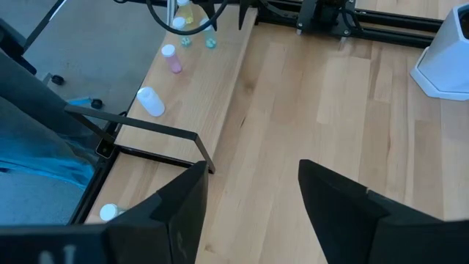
(1) How far past the fingertips, in the pointing direction, is the bottle at column 168, row 50? A rough figure will do. Tell me briefly.
Solution: 39 cm along the approach axis.
(2) What's the left-right and up-down distance between where the gripper is pointing and the bottle at column 168, row 50? A rough figure will do. Reply in plain English.
Solution: 14 cm to the left and 4 cm up to line up with the bottle at column 168, row 50.
